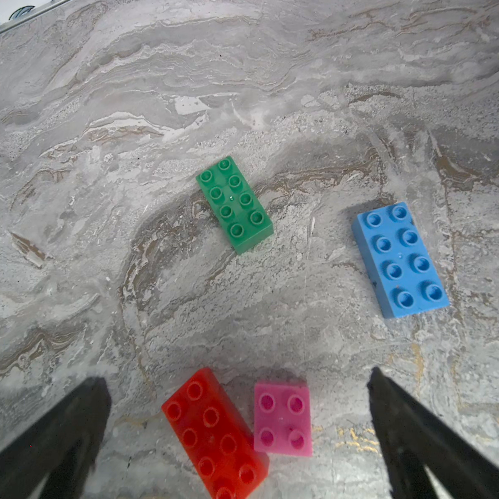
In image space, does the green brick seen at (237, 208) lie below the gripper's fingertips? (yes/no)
No
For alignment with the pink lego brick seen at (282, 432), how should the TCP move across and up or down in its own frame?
2.4 centimetres to the right, then 7.4 centimetres down
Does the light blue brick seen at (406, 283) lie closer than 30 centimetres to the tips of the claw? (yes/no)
Yes
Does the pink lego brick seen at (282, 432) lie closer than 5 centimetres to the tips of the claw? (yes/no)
No
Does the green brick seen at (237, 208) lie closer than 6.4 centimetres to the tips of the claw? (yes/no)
No
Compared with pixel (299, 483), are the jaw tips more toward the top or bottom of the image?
Top
